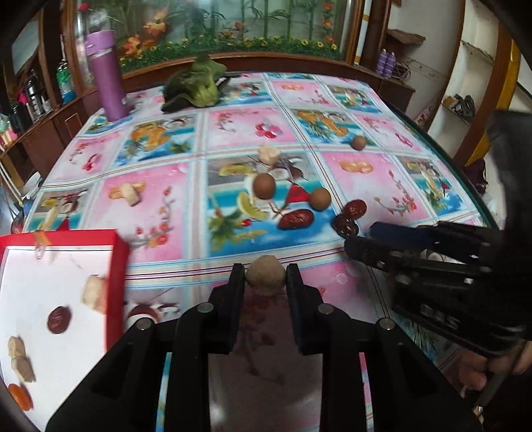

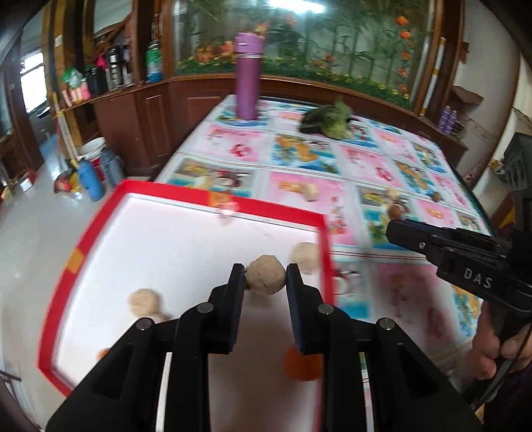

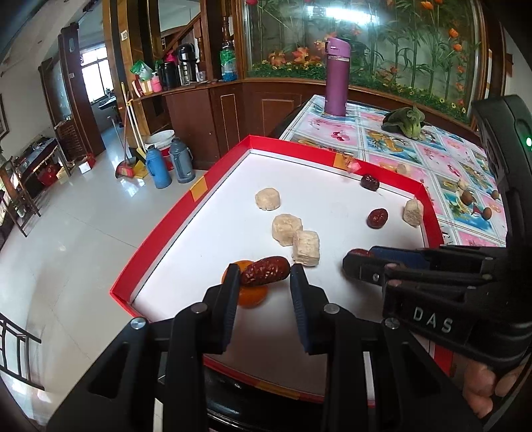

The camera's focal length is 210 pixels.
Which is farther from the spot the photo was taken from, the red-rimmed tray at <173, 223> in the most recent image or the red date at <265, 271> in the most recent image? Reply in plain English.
Measured from the camera, the farther of the red-rimmed tray at <173, 223> in the most recent image and the red date at <265, 271> in the most recent image is the red-rimmed tray.
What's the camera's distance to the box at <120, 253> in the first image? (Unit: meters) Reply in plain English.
The distance between the lens and the box at <120, 253> in the first image is 0.136 m.
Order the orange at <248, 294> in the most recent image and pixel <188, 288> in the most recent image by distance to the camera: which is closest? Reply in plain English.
Looking at the orange at <248, 294> in the most recent image and pixel <188, 288> in the most recent image, the camera sits closer to the orange at <248, 294> in the most recent image.
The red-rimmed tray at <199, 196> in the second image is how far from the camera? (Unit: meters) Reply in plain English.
The depth of the red-rimmed tray at <199, 196> in the second image is 0.228 m.
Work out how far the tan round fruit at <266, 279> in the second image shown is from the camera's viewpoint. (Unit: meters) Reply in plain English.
From the lens, the tan round fruit at <266, 279> in the second image shown is about 0.116 m away.
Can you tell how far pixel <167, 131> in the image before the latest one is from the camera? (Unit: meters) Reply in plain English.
The distance between the lens and pixel <167, 131> in the image before the latest one is 1.270 m.
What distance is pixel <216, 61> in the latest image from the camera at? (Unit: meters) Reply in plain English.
Pixel <216, 61> in the latest image appears at a camera distance of 1.124 m.
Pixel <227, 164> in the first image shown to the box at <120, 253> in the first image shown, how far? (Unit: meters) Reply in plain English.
The 3D distance between pixel <227, 164> in the first image shown and the box at <120, 253> in the first image shown comes to 0.149 m.
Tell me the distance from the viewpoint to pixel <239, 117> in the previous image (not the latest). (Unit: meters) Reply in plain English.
Pixel <239, 117> in the previous image (not the latest) appears at a camera distance of 0.460 m.
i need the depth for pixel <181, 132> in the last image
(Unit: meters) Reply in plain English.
The range from the camera to pixel <181, 132> in the last image is 1.460 m.
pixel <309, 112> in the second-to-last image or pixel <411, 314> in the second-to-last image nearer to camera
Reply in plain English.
Checking pixel <309, 112> in the second-to-last image against pixel <411, 314> in the second-to-last image, the one with less depth is pixel <411, 314> in the second-to-last image.
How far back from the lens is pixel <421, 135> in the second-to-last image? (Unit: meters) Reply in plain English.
Pixel <421, 135> in the second-to-last image appears at a camera distance of 1.110 m.
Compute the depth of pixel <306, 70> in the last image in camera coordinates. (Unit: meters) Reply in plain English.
The camera sees pixel <306, 70> in the last image at a depth of 1.059 m.
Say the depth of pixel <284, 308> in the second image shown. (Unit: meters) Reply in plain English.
Pixel <284, 308> in the second image shown sits 0.175 m from the camera.
